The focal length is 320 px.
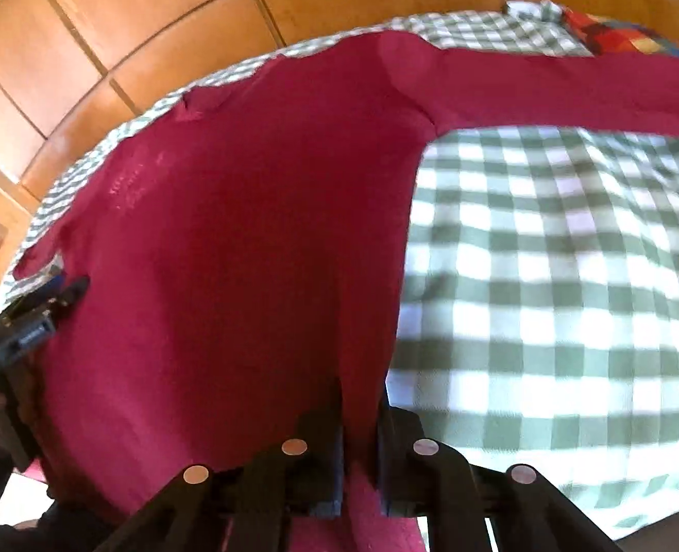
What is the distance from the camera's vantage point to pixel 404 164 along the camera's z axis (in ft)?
0.524

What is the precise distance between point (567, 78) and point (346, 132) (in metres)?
0.200

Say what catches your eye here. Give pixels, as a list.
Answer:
- bright multicoloured cloth (612, 32)

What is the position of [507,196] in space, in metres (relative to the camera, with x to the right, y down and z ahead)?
(0.089, -0.045, 0.150)

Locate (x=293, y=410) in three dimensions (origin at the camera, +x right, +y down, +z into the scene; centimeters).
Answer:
(-1.9, 5.3, 11.9)

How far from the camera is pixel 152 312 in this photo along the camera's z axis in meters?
0.172

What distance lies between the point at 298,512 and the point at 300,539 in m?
0.054

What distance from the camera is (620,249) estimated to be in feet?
0.351

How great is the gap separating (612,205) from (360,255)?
0.137 metres

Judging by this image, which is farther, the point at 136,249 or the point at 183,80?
the point at 183,80

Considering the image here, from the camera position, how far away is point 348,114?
20.2 centimetres

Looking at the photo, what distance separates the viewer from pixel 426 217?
0.154m

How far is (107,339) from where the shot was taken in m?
0.177

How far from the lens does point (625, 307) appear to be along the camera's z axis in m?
0.097

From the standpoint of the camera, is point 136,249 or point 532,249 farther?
point 136,249

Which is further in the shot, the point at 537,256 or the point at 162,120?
the point at 162,120

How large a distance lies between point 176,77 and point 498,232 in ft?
2.244

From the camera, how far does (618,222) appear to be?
0.112 m
